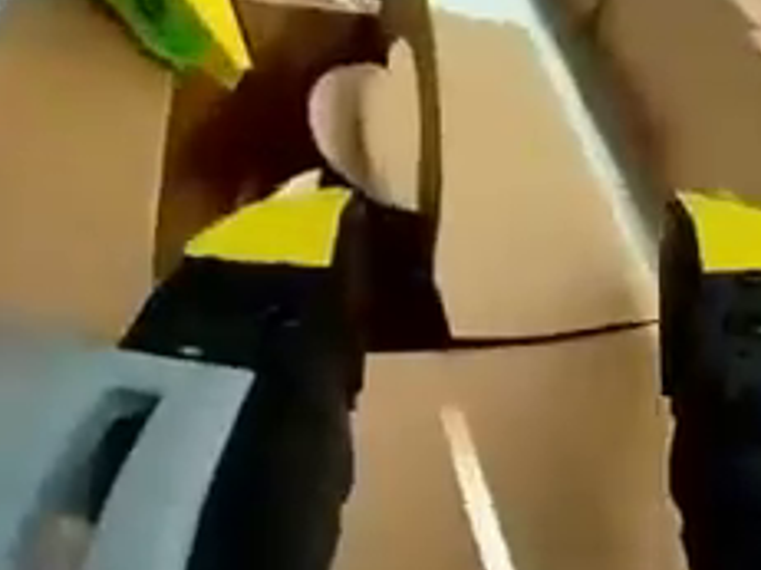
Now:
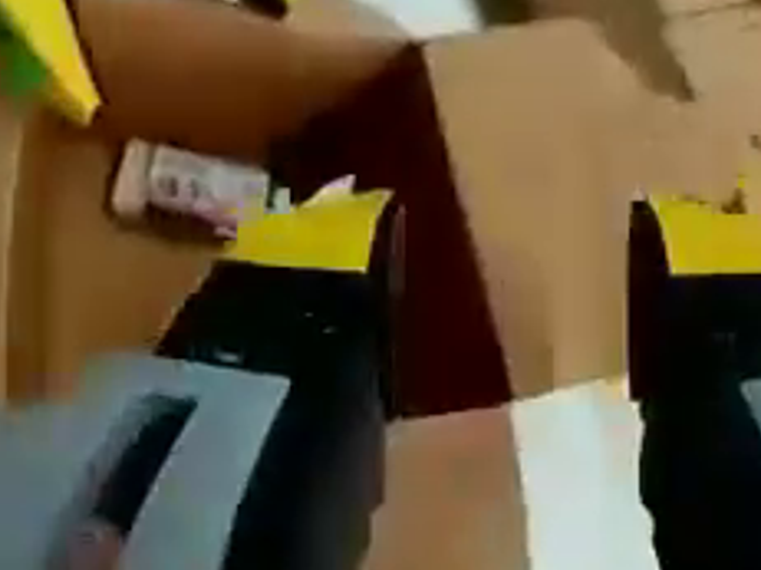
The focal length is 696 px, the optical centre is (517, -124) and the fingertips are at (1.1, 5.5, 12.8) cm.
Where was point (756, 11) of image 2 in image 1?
out of view
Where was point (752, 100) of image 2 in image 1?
out of view
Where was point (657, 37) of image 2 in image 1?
[745, 40]
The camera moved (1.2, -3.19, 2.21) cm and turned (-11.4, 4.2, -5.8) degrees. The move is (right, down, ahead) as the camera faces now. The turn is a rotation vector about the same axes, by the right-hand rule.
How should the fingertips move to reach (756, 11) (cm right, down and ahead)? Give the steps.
Same point in image 1: out of view, so can't triangulate
Depth ≈ 22.0 cm
Right of the camera ≈ 8.0 cm
Down from the camera ≈ 4.5 cm
Offset = (right, down, depth) - fingertips = (8.0, 4.5, 22.0) - (1.1, 5.5, 12.8) = (6.9, -1.0, 9.2) cm
Between the fingers? no
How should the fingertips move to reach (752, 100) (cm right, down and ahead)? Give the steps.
Same point in image 1: out of view, so can't triangulate
Depth ≈ 18.9 cm
Right of the camera ≈ 6.9 cm
Down from the camera ≈ 6.6 cm
Offset = (right, down, depth) - fingertips = (6.9, 6.6, 18.9) - (1.1, 5.5, 12.8) = (5.8, 1.1, 6.1) cm
Between the fingers? no
